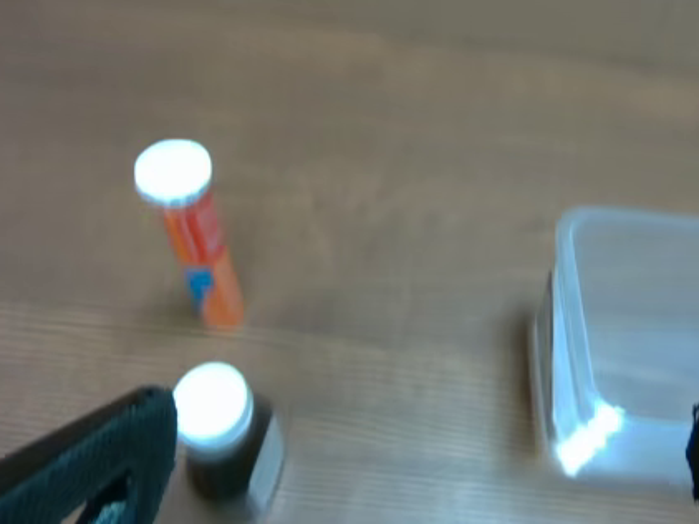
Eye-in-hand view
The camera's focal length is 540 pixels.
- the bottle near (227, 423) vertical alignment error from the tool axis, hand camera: 3.5 in down
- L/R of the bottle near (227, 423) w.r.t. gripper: left
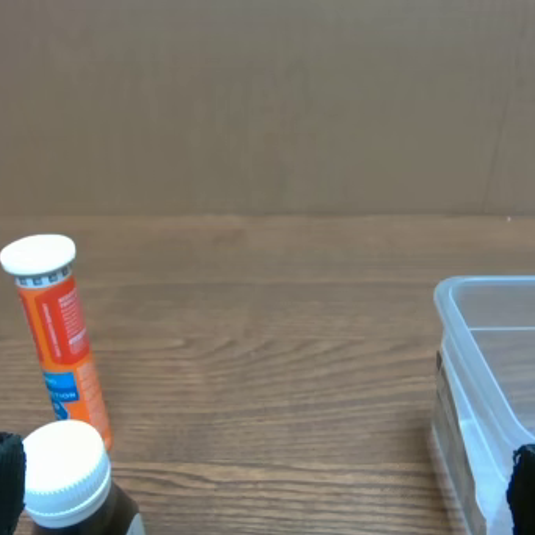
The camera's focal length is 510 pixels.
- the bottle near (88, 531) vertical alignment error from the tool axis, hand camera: 3.0 in down
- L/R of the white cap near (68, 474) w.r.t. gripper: left
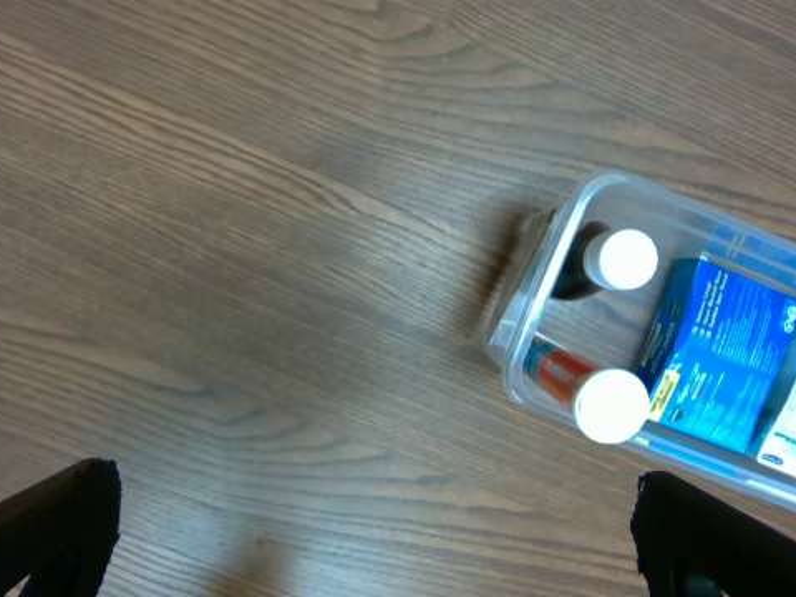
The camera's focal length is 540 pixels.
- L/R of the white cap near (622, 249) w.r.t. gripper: right
